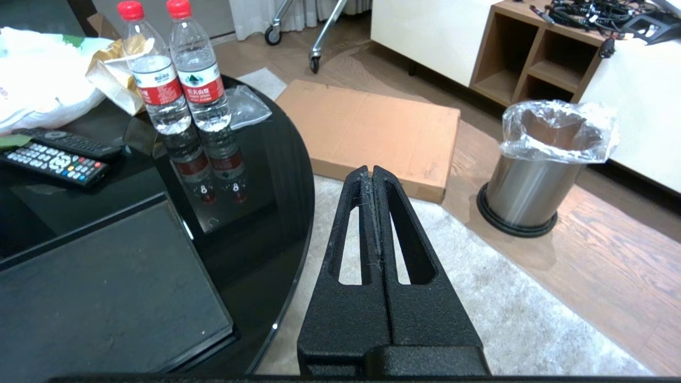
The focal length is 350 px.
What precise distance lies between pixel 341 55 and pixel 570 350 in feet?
5.54

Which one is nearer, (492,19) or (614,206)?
(614,206)

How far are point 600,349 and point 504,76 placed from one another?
1.02 meters

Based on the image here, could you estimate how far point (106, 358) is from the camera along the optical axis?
1.170ft

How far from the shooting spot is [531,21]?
1.09m

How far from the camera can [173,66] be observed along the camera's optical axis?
1.834ft

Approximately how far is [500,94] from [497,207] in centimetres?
53.1

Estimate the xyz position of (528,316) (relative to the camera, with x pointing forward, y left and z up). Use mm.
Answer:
(858, -453, -282)

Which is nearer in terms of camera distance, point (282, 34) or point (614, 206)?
point (614, 206)

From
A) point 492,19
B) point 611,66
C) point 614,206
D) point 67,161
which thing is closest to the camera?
point 67,161

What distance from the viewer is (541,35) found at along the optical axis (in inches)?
42.56

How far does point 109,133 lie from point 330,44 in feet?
5.37

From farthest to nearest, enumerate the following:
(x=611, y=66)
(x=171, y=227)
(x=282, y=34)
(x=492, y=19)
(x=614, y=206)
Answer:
(x=282, y=34) → (x=492, y=19) → (x=614, y=206) → (x=611, y=66) → (x=171, y=227)

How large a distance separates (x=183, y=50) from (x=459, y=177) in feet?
3.11

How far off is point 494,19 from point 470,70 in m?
0.21

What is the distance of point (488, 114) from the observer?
1485 millimetres

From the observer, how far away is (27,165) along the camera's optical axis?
0.56 metres

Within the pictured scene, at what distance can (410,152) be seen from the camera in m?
1.18

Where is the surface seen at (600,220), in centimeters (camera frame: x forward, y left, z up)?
(105.6, -77.6, -6.0)

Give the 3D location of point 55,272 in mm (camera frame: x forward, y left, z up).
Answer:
(428, 349, -87)

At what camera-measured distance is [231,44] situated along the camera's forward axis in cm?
205.1

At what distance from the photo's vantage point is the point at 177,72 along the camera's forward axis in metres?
0.55
